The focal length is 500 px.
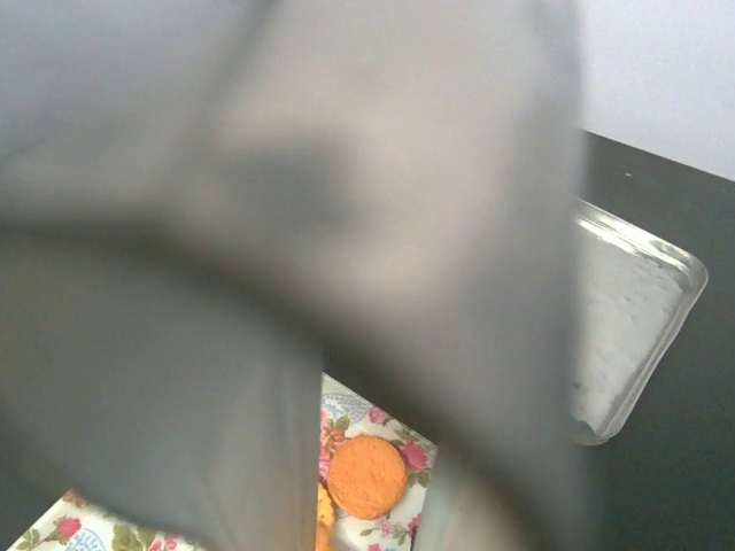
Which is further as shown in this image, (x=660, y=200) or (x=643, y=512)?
(x=660, y=200)

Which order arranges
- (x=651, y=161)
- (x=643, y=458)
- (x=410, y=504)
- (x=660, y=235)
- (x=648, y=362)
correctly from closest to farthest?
(x=410, y=504) → (x=643, y=458) → (x=648, y=362) → (x=660, y=235) → (x=651, y=161)

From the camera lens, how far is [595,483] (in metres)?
0.271

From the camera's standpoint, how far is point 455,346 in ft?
0.996

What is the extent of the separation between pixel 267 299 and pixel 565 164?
0.299m

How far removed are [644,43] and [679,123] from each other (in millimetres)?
79

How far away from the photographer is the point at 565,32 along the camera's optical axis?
1.541 feet

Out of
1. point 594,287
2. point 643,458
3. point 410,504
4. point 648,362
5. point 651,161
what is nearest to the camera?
point 410,504

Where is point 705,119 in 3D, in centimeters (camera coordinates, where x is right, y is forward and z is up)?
(29.1, 44.7, 13.4)

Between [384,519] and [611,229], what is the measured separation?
0.279 m

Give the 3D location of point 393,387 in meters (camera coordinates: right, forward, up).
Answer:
(0.015, 0.290, -0.065)

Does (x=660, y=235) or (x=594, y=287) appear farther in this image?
(x=660, y=235)

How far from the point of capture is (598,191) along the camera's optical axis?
1.418 ft

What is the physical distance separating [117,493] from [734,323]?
392mm

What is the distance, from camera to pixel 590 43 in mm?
463

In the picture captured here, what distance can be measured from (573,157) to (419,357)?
0.275 m

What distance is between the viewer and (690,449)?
285 mm

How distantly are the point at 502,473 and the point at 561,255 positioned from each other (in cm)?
18.0

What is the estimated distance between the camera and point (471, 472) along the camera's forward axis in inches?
10.01

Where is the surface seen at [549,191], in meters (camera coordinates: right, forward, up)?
(0.150, 0.421, 0.070)

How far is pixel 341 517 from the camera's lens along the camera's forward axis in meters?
0.253

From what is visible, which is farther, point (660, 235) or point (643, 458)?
point (660, 235)

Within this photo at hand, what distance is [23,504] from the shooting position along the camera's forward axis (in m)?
0.255
